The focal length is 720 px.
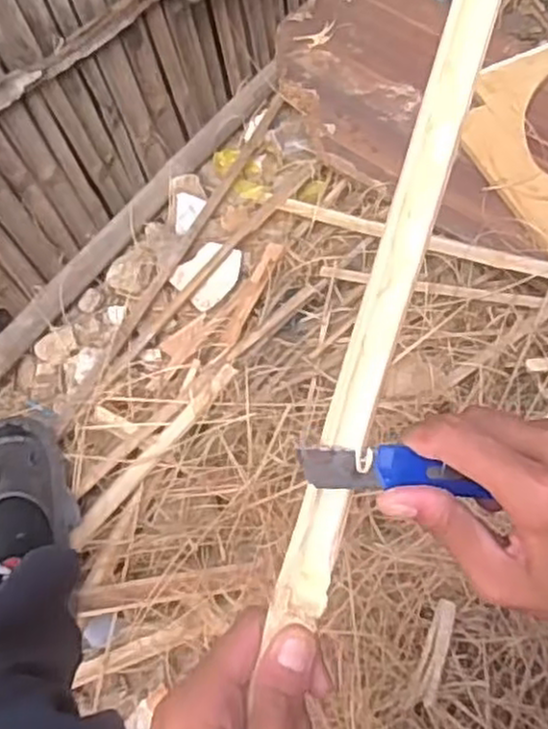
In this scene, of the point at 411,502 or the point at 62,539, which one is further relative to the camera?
the point at 62,539

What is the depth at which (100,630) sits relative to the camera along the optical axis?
915 millimetres

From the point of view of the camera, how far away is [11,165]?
971 mm

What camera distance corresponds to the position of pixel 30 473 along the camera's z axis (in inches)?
36.15

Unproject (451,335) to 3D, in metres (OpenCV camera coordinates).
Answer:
(0.248, -0.043, 0.992)

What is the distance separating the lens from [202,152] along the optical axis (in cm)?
121.1

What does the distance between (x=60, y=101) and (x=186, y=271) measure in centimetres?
30.1

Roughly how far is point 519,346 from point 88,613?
2.098 feet

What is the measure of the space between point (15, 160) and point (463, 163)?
0.659 m

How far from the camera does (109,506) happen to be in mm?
955

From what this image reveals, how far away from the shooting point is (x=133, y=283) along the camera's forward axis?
3.641ft

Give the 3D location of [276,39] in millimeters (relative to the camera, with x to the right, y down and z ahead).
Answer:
(5, -599, 1282)

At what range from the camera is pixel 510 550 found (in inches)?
12.76

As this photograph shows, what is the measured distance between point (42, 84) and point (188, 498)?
0.571 meters

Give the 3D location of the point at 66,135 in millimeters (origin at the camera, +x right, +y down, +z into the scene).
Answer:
(-289, -325, 1013)

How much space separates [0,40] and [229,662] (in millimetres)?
808

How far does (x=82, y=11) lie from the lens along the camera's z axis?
93.7cm

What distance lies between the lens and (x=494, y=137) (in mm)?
1119

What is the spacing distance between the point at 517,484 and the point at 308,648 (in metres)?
0.116
